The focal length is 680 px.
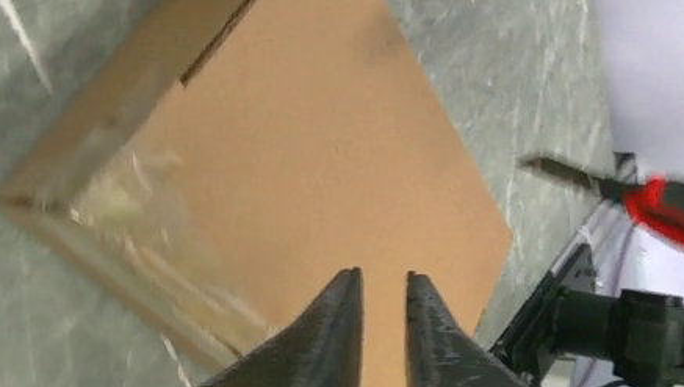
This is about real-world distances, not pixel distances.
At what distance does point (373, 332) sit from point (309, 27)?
152 mm

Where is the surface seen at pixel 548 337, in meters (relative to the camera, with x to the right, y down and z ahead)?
(0.202, 0.141, 0.641)

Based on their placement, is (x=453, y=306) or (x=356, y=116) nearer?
(x=356, y=116)

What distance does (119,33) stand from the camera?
0.31 m

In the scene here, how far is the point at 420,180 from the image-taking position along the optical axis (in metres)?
0.37

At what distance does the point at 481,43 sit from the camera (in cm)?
53.7

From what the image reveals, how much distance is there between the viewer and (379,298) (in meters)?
0.34

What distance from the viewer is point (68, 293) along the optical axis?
11.60 inches

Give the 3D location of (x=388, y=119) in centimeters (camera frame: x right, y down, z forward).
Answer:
(2.5, -3.8, 34.7)

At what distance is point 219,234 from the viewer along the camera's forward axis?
270 millimetres

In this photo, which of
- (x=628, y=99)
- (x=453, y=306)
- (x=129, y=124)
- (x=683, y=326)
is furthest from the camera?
(x=628, y=99)

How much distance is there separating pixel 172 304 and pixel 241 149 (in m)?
0.07

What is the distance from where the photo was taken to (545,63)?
0.63 meters

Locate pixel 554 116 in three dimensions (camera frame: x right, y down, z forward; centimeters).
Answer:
(21.0, -7.5, 64.9)

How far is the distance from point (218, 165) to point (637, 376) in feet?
1.51

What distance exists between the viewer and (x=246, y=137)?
27.8 cm

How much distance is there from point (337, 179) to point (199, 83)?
8.5 centimetres

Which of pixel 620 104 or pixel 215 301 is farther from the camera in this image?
pixel 620 104

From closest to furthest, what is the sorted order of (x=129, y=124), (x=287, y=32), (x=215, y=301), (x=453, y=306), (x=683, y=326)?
1. (x=129, y=124)
2. (x=215, y=301)
3. (x=287, y=32)
4. (x=453, y=306)
5. (x=683, y=326)

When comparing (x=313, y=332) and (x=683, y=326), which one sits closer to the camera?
(x=313, y=332)

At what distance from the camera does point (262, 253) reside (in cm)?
28.6

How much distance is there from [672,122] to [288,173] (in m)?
0.65

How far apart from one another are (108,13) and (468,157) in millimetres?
214
